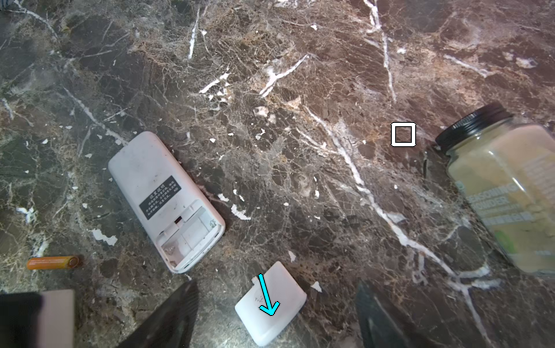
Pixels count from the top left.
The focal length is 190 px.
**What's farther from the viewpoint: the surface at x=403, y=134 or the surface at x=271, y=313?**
surface at x=403, y=134

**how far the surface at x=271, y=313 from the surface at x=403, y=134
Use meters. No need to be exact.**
0.18

